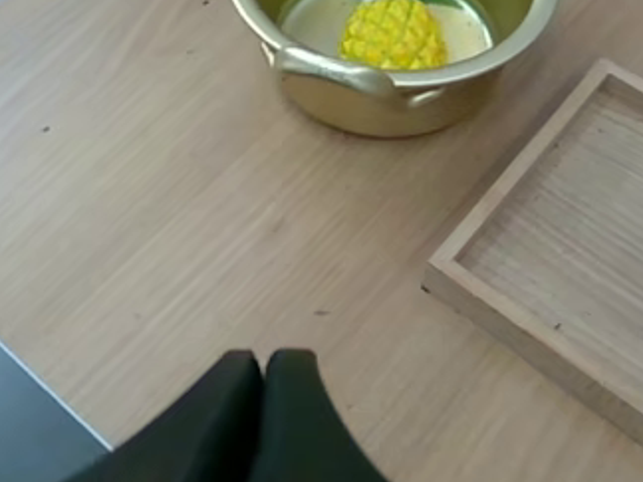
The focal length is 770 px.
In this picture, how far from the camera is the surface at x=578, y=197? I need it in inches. Close to 14.7 in.
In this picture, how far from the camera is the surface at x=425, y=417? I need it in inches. Close to 13.1 in.
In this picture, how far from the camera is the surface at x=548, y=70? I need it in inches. Close to 16.7 in.
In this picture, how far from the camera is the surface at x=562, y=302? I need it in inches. Close to 13.7 in.
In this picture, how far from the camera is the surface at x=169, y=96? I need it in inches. Close to 16.5 in.
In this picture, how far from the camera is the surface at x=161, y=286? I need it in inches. Close to 14.3 in.
